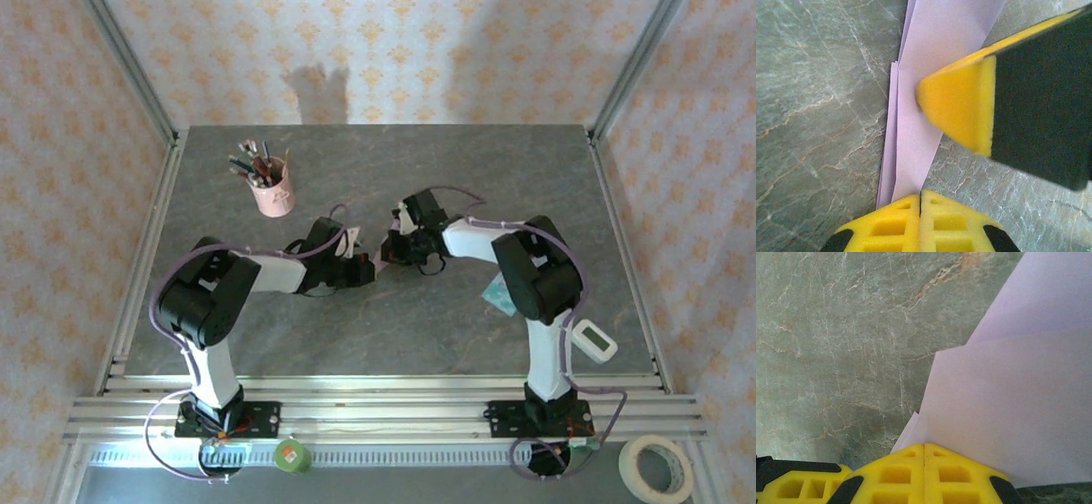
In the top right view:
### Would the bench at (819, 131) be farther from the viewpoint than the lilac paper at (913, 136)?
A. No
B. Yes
A. No

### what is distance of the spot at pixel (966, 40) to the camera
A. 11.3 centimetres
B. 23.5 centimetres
A. 11.3 centimetres

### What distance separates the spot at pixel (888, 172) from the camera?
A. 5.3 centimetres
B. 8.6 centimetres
B. 8.6 centimetres

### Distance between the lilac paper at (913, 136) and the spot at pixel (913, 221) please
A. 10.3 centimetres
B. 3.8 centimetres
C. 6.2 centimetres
B. 3.8 centimetres

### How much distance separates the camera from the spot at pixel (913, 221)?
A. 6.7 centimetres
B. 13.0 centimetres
A. 6.7 centimetres

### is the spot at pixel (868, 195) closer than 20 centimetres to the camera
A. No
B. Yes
B. Yes

